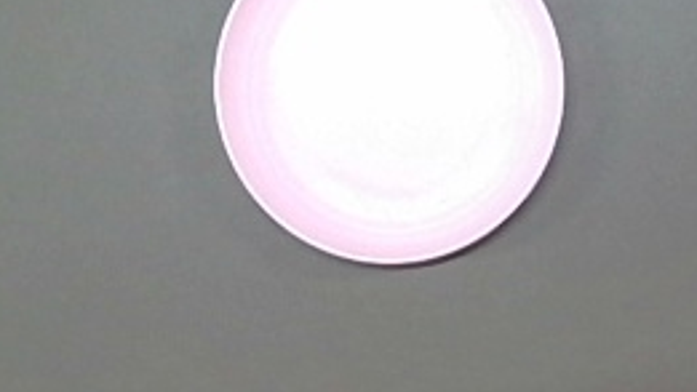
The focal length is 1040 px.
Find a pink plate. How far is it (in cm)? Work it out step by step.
Pixel: (388, 70)
Edge pixels: (217, 85), (562, 85)
Span in the image = 562 - 217 = 345 px
Actual span ~ 19.6 cm
Depth = focal length * actual span / span in the image = 1040 * 19.6 / 345 = 59.1 cm
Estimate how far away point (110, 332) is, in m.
0.630
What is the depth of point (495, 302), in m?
0.621
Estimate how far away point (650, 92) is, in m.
0.602
